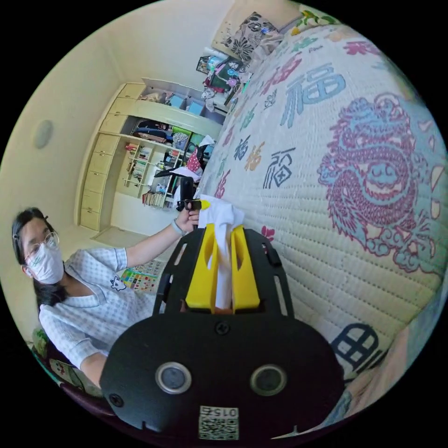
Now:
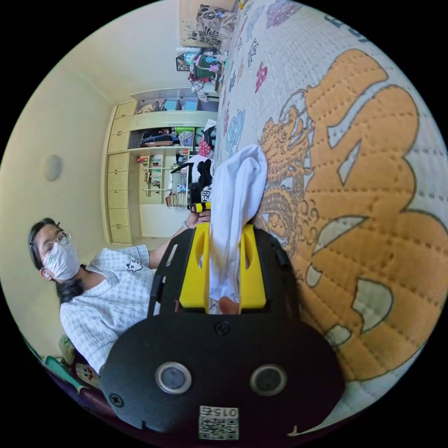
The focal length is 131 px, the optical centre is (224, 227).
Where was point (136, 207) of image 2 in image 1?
[111, 194]
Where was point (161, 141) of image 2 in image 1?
[155, 135]
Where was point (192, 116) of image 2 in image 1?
[192, 120]
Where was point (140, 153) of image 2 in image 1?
[130, 141]
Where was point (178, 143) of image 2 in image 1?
[171, 142]
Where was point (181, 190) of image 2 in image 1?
[160, 190]
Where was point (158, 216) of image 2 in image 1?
[131, 210]
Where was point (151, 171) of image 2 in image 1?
[136, 163]
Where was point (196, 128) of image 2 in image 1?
[192, 133]
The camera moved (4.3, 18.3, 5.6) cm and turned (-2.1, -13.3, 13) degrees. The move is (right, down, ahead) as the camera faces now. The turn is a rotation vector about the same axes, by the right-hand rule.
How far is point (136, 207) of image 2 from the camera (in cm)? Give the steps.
Same point in image 1: (111, 194)
Lens distortion: too large to triangulate
Depth: about 264.5 cm
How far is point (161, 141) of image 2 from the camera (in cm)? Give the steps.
Same point in image 1: (155, 135)
Lens distortion: too large to triangulate
Depth: about 203.8 cm
